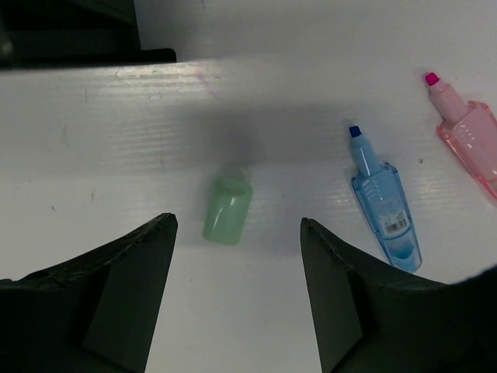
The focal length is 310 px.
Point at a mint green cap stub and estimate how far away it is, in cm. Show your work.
Position in the image: (227, 210)
Endpoints: (219, 242), (235, 176)
Size in pixels = sqrt((235 - 219)**2 + (242 - 176)**2) = 68 px
True size ~ 4.2 cm
Distance = focal length * true size / size in pixels = 310 * 4.2 / 68 = 19.1 cm
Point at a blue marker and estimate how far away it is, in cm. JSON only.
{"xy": [384, 206], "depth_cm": 18.5}
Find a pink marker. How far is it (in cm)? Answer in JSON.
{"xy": [469, 135], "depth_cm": 17.1}
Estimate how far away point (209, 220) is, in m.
0.186
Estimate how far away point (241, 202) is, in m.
0.182
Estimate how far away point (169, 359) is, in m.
0.247
